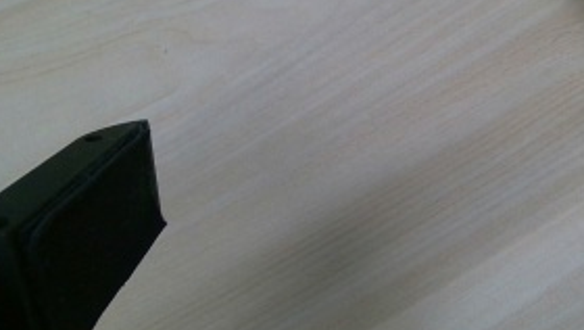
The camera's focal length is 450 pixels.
How far is the surface at column 78, row 1 from me, looking through this camera? I need it in meters.
Answer: Approximately 0.180 m.
How far from the surface at column 140, row 274 is the surface at column 242, row 122? I need it in meters.
Answer: Approximately 0.061 m.
distance from camera to the surface at column 560, row 170? I need it in meters.
Answer: Approximately 0.151 m.
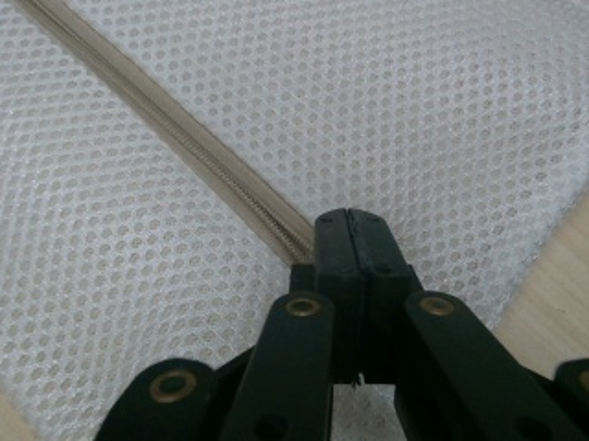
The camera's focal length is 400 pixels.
How far is the surface at column 39, row 245 from me, looking through this camera? I need it in meters.
Answer: Approximately 0.105 m.
How far from the surface at column 588, row 32 is the zipper tape seen at column 199, row 136? I need it in meters.
Answer: Approximately 0.134 m.
distance from camera to the surface at column 588, row 32? I need it in meters.
Answer: Approximately 0.130 m.
